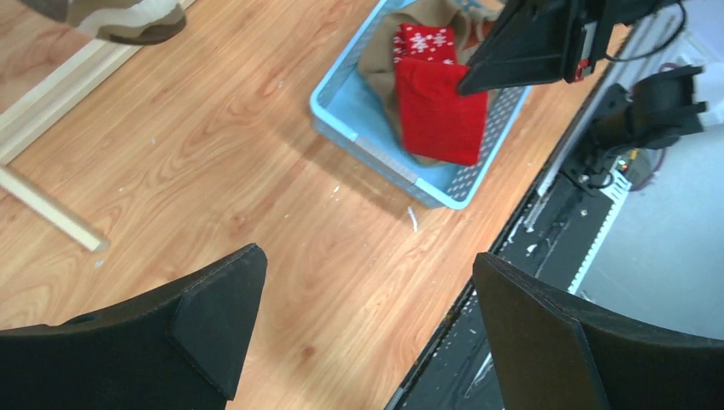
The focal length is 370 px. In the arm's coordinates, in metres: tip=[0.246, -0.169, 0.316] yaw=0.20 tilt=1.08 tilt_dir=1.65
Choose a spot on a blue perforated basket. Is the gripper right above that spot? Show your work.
Blue perforated basket: pixel (453, 183)
Where the gripper would land: (314, 272)
Error right in the picture ≈ 0.173 m
Error up in the picture ≈ 0.119 m
Picture right, in the arm's axes = (cos(yaw), sin(yaw)) = (cos(0.20), sin(0.20)) = (0.980, 0.199)
Picture up, in the arm's axes = (-sin(yaw), cos(yaw)) = (-0.199, 0.980)
Move = error right * picture right + error up * picture up = 0.173 * (0.980, 0.199) + 0.119 * (-0.199, 0.980) = (0.146, 0.151) m
New position = tip + move = (0.246, -0.169) + (0.146, 0.151) = (0.392, -0.018) m
Length of the move = sqrt(0.146^2 + 0.151^2) = 0.210 m
Lined up (within 0.02 m)? 0.210 >= 0.02, so no
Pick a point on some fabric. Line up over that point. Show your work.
Fabric: pixel (443, 115)
Where the gripper would land: (314, 272)
Error right in the picture ≈ 0.101 m
Error up in the picture ≈ 0.143 m
Picture right, in the arm's axes = (cos(yaw), sin(yaw)) = (cos(0.20), sin(0.20)) = (0.980, 0.199)
Picture up, in the arm's axes = (-sin(yaw), cos(yaw)) = (-0.199, 0.980)
Move = error right * picture right + error up * picture up = 0.101 * (0.980, 0.199) + 0.143 * (-0.199, 0.980) = (0.071, 0.160) m
New position = tip + move = (0.246, -0.169) + (0.071, 0.160) = (0.317, -0.009) m
Length of the move = sqrt(0.071^2 + 0.160^2) = 0.175 m
Lined up already (within 0.02 m)? 0.175 >= 0.02, so no
